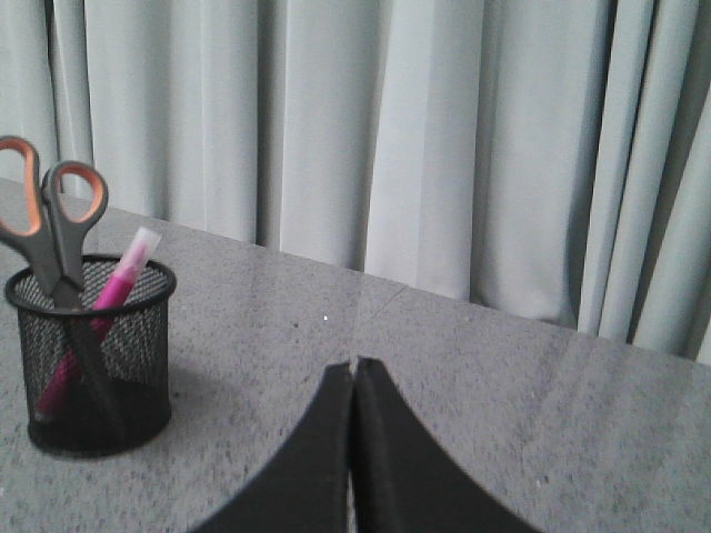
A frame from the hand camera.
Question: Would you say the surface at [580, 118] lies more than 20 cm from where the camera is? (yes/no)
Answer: Yes.

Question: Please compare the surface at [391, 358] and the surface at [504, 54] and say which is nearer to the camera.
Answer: surface at [391, 358]

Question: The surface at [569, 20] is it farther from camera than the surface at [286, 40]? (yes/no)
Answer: No.

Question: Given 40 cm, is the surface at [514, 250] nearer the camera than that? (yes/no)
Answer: No.

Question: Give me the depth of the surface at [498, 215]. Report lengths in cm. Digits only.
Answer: 61

